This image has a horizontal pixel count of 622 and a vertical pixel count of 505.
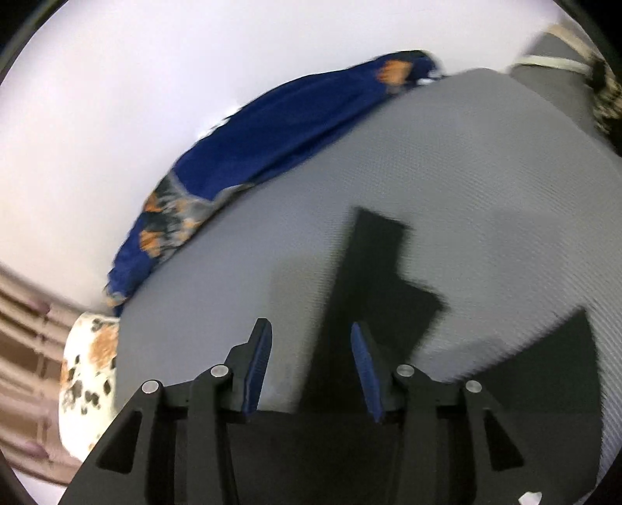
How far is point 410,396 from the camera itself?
0.204ft

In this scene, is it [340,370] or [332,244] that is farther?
[332,244]

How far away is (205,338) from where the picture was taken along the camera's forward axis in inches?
11.25

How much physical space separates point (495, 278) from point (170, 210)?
466mm

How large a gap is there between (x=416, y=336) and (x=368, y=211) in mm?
121

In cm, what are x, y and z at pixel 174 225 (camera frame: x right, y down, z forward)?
(-25.6, -7.1, 39.8)

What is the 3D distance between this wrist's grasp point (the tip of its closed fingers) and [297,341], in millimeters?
83

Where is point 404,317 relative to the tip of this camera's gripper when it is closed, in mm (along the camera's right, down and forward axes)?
(67, 3, 31)

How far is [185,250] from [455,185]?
1.499 feet

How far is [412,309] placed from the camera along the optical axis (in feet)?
0.521

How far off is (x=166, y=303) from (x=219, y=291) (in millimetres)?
188

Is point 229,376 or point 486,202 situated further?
point 486,202

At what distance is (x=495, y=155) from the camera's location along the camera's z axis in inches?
6.10

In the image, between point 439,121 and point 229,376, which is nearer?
point 229,376

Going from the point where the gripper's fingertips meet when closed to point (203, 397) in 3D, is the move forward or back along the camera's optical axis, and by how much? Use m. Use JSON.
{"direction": "back", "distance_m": 0.068}

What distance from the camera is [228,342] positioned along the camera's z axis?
25.6cm

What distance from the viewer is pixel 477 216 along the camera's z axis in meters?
0.152

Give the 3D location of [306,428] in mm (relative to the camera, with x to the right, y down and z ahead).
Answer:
(-3, 136, 162)

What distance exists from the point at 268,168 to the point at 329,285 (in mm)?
216

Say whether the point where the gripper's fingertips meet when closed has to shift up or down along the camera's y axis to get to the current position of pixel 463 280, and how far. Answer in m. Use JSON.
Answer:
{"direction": "up", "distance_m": 0.024}

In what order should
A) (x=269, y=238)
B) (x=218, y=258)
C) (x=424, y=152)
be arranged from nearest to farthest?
1. (x=424, y=152)
2. (x=269, y=238)
3. (x=218, y=258)

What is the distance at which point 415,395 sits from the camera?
6.2 centimetres

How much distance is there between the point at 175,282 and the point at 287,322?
0.301 meters

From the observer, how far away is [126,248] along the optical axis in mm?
436

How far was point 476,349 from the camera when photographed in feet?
0.396

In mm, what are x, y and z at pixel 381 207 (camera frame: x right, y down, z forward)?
(66, -51, 210)

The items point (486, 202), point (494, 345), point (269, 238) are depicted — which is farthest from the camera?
point (269, 238)
